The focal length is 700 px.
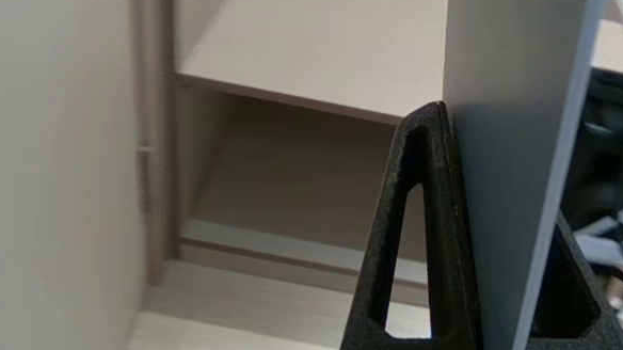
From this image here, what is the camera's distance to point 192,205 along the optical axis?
1.19m

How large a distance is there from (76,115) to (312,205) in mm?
568

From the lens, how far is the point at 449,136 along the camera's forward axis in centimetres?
12.7

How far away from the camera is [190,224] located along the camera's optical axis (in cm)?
117.9

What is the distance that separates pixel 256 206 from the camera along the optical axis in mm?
1230

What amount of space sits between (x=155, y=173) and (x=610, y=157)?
72.4 cm

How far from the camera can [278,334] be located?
111.7 centimetres

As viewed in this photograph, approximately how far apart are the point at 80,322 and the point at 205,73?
1.191 ft

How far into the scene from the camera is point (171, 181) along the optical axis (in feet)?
3.53

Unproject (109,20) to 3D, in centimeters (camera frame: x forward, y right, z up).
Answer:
(78.6, -22.3, 17.1)

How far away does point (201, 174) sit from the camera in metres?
1.20

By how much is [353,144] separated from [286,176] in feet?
0.57

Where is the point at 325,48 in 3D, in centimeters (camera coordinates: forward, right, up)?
(107.3, 2.0, 19.7)

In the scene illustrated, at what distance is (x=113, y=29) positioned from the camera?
0.81 m

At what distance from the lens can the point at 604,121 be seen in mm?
432

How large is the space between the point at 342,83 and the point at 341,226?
1.020 ft

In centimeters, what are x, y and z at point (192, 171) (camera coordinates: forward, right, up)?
(115.2, -19.3, 0.7)
